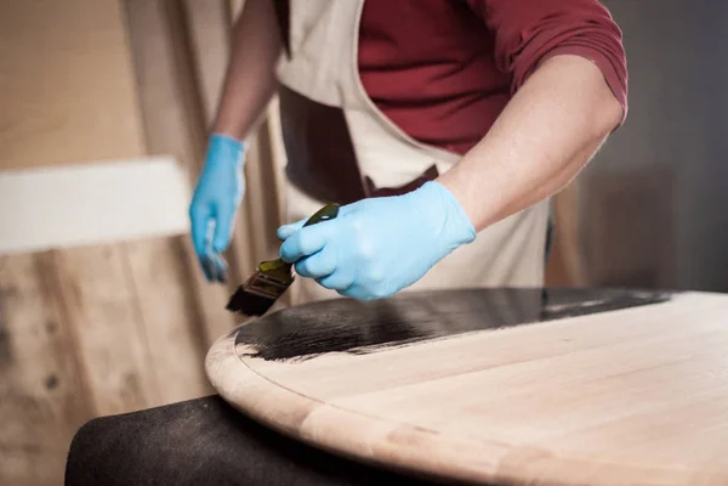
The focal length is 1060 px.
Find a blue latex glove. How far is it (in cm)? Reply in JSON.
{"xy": [377, 243], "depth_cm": 89.9}
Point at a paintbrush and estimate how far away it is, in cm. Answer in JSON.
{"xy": [271, 278], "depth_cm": 93.9}
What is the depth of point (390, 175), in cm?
117.4
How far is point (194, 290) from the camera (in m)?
1.225
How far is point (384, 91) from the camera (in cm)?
115.7
